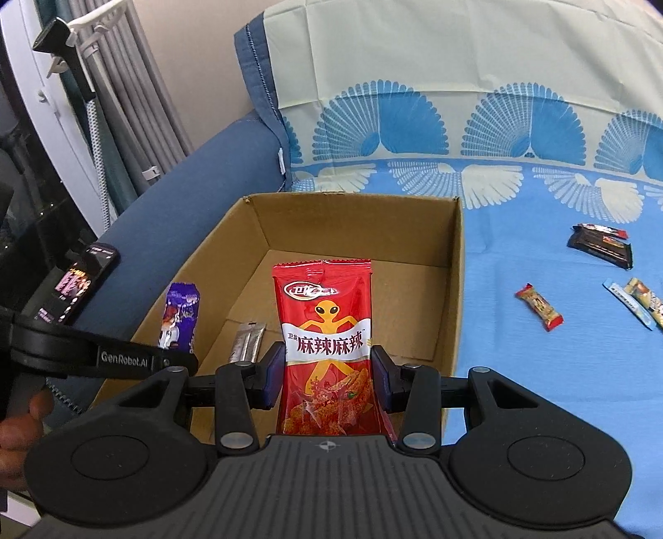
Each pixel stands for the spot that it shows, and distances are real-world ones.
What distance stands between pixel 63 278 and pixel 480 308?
1.730 ft

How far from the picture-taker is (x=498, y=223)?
435 millimetres

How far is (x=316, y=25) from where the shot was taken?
17.76 inches

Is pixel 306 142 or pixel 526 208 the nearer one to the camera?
pixel 526 208

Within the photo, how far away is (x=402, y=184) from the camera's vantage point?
21.91 inches

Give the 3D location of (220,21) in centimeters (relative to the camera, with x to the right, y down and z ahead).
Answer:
(-29.6, -69.8, 58.7)

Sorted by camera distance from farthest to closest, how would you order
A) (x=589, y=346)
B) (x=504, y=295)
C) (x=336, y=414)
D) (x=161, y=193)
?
1. (x=161, y=193)
2. (x=504, y=295)
3. (x=589, y=346)
4. (x=336, y=414)

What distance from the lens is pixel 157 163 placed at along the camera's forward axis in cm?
74.9

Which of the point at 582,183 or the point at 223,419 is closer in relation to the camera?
the point at 223,419

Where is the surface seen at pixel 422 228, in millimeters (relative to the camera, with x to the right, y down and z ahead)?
(107, -56, 339)

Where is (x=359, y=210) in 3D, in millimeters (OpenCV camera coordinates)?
(35, -79, 354)

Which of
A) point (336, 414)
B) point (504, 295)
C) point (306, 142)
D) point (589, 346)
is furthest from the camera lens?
point (306, 142)

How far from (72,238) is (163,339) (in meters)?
1.227

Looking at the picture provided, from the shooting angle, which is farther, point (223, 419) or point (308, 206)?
point (308, 206)

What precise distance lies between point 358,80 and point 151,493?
0.619 meters

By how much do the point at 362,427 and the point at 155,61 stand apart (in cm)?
112.0

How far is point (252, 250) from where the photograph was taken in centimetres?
42.6

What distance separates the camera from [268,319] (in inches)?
14.68

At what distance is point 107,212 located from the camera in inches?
24.57

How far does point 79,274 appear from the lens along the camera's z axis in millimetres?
289

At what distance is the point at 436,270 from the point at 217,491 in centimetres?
36.2

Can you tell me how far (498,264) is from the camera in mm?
384

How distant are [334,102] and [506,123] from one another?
0.334 metres
